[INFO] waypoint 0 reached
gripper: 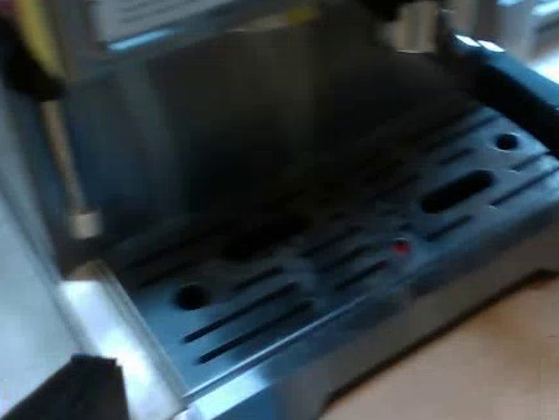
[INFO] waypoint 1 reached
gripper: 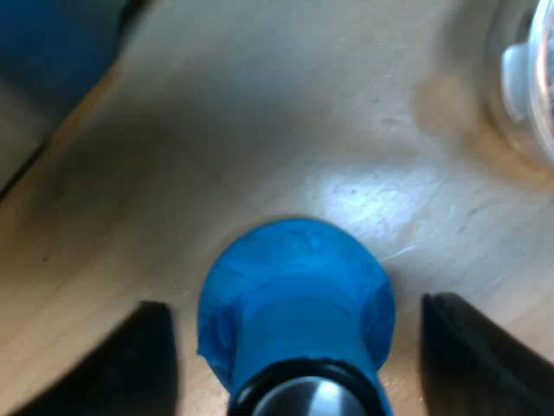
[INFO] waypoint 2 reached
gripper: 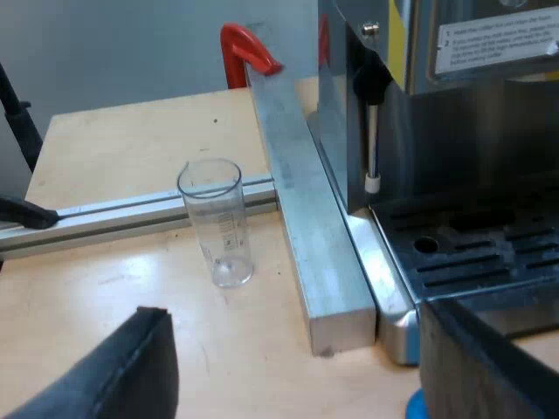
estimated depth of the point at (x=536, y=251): 41.5 cm.
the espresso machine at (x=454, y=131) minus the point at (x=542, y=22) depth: 17.6 cm.
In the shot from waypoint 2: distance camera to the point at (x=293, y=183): 51.5 cm.
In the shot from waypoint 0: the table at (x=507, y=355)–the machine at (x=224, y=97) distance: 21.5 cm.
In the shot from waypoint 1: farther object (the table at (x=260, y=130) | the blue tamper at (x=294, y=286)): The table.
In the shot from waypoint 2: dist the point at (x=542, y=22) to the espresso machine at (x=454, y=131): 17.8 cm.
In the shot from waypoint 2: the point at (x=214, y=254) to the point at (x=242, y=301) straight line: 5.2 cm.
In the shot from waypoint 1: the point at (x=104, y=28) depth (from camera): 11.5 cm.
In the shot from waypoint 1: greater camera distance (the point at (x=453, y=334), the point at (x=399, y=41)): The point at (x=399, y=41).
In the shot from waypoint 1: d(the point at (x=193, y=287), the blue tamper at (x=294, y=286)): 3.9 cm.
